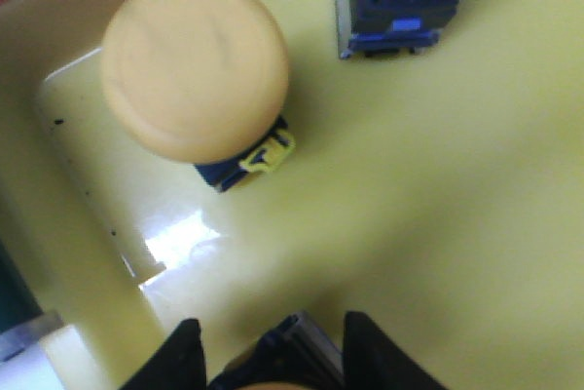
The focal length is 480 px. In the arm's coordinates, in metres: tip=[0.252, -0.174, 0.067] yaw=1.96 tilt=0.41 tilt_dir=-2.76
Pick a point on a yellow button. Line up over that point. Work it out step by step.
Yellow button: pixel (196, 70)
Spot straight below the gripper: (281, 354)
Gap right in the image ≈ -0.016 m
Gap up in the image ≈ 0.062 m
Image right, in the arm's axes = (cos(yaw), sin(yaw)) = (cos(1.96), sin(1.96)) = (-0.379, 0.925)
Image up, in the arm's axes = (-sin(yaw), cos(yaw)) = (-0.925, -0.379)
Move = gap right · image right + gap up · image up = -0.016 · (-0.379, 0.925) + 0.062 · (-0.925, -0.379) = (-0.051, -0.038) m
Goal = tip + move = (0.252, -0.174) + (-0.051, -0.038) = (0.201, -0.212) m
Distance to move = √((-0.051)² + (-0.038)²) = 0.064 m
Lined up before moving (within 0.02 m)? 0.064 ≥ 0.02, so no
